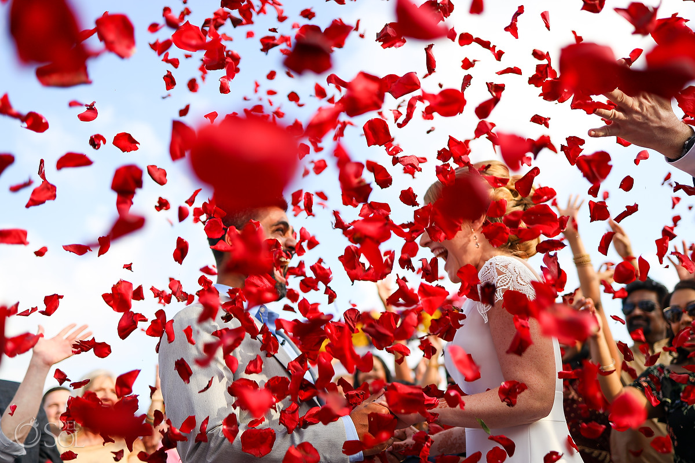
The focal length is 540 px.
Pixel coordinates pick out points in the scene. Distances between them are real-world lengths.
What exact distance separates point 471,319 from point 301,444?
2.55 ft

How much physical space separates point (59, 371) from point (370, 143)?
1.70 meters

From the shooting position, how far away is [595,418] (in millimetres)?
3223

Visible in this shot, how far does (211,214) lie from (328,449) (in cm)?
110

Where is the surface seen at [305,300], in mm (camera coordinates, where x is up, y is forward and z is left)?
(-293, 2295, 180)

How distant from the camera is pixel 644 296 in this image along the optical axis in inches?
146

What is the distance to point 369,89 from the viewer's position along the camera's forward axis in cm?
179

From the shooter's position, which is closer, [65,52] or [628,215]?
[65,52]

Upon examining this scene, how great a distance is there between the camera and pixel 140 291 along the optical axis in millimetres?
2213

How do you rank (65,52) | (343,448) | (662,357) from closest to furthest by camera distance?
(65,52) < (343,448) < (662,357)

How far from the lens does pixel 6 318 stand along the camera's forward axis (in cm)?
187

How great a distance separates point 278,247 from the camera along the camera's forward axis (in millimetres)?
2527

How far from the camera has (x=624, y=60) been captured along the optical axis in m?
1.77

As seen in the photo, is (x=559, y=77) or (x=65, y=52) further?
(x=559, y=77)

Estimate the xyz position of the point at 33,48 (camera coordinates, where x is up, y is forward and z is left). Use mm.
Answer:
(486, 1422, 832)

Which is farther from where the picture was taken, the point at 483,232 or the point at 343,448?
the point at 483,232

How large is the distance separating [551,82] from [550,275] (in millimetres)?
704

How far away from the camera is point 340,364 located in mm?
1903

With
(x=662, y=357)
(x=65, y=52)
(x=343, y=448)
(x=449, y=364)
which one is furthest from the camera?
(x=662, y=357)

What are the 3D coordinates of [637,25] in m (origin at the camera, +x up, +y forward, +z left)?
(0.66, 1.73, -0.93)

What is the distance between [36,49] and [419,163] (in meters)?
1.39

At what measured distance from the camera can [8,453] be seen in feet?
9.02

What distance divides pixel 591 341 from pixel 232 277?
2048 millimetres
